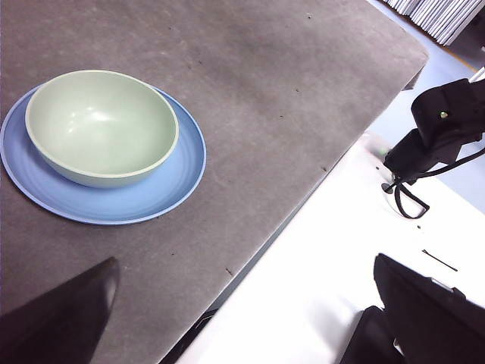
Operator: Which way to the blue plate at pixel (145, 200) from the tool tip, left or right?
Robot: left
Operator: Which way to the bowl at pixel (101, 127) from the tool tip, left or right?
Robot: left
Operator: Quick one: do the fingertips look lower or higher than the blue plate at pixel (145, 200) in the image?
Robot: lower
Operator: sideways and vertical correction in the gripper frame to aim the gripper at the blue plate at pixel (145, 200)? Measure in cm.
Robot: 11.1cm left and 7.6cm down
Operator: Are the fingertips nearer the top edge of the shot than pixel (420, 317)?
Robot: yes
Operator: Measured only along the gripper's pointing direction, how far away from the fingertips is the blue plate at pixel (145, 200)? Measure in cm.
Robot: 23.4cm
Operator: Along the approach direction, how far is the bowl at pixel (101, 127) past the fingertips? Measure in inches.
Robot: 11.4in
